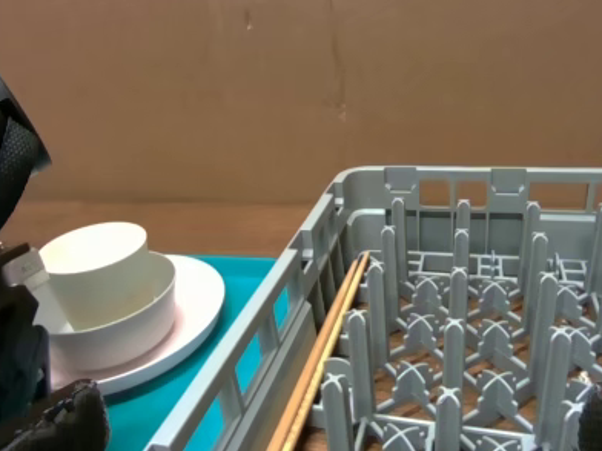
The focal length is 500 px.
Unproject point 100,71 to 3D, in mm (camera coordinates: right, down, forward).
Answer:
(-258, -201, 667)

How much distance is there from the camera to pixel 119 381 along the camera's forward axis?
1.180 ft

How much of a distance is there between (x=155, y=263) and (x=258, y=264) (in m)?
0.12

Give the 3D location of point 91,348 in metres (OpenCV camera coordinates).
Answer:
(-0.149, 0.088, 0.368)

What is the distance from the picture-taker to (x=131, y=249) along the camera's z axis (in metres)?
0.38

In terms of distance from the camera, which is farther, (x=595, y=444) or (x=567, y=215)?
(x=567, y=215)

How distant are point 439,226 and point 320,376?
0.646 ft

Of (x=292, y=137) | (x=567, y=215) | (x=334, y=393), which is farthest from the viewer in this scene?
(x=292, y=137)

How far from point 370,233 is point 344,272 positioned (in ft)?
0.18

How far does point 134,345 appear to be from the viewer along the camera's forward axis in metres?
0.38

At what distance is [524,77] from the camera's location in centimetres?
51.7

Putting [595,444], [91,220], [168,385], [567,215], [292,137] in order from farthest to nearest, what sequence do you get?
[91,220], [292,137], [567,215], [168,385], [595,444]

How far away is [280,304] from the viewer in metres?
0.39

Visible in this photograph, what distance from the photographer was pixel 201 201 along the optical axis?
710mm

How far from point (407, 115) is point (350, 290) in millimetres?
253

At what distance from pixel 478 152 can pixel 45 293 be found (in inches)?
18.03

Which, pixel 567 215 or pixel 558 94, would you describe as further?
pixel 558 94

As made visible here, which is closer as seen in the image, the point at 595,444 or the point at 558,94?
the point at 595,444

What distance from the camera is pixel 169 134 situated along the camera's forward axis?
0.68 metres

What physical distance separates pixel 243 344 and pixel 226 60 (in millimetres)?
440

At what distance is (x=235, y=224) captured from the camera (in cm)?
63.3

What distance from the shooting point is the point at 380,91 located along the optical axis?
1.869ft

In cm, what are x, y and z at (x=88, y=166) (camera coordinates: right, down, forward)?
(-30.5, -8.5, 74.4)
